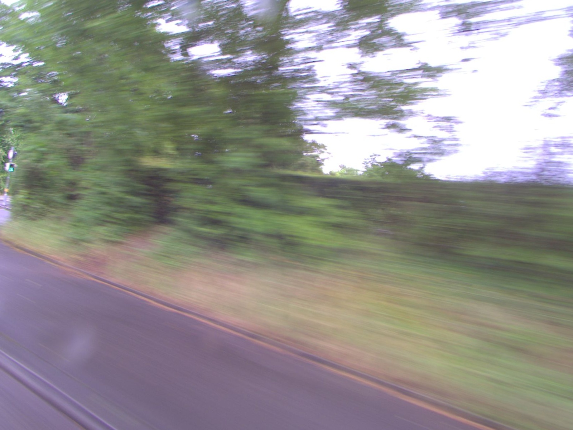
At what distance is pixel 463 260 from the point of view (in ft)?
16.3

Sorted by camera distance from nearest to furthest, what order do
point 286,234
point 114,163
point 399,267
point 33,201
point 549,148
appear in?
point 549,148
point 399,267
point 286,234
point 114,163
point 33,201

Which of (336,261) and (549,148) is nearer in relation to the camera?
(549,148)

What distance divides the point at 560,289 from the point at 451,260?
138cm

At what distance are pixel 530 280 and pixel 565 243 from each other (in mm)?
675

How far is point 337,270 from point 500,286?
1.93 meters

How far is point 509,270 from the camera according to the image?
454cm

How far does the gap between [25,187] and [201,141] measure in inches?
275

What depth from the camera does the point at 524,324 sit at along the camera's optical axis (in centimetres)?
371

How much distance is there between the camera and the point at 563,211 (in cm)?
418

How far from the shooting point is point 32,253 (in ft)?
25.5

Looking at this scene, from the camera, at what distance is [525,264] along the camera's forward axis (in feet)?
12.5

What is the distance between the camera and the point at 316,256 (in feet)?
16.3

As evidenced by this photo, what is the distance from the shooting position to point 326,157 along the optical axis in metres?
40.1

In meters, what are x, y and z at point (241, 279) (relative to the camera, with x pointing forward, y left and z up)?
(5.33, 0.69, -0.95)

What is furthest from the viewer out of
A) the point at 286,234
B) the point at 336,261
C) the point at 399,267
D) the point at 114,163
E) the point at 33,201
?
the point at 33,201

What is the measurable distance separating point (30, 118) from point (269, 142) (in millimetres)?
8531

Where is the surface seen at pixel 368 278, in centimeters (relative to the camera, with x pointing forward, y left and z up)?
(460, -106, -80)

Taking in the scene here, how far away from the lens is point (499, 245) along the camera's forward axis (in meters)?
4.35

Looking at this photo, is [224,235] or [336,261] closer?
[336,261]

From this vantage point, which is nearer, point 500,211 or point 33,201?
point 500,211

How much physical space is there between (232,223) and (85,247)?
4470 millimetres

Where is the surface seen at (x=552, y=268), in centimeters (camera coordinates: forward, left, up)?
(354, -262, -51)
